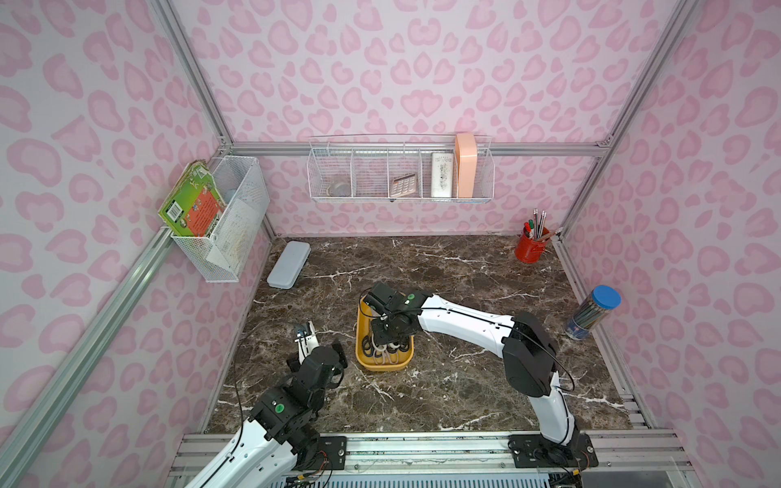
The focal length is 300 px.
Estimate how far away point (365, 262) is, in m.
1.149
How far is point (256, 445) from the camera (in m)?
0.499
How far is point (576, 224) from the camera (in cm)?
119.8
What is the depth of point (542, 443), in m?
0.674
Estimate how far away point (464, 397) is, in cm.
83.9
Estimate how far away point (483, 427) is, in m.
0.791
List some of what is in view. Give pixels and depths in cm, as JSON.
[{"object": "grey pencil case", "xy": [291, 260], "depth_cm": 113.3}, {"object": "small calculator on shelf", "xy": [407, 184], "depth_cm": 95.9}, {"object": "white box on shelf", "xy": [441, 163], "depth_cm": 93.5}, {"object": "red pen cup", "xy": [528, 251], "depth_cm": 113.2}, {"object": "white mesh side basket", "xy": [211, 210], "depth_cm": 79.5}, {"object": "pens in cup", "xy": [533, 229], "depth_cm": 110.5}]
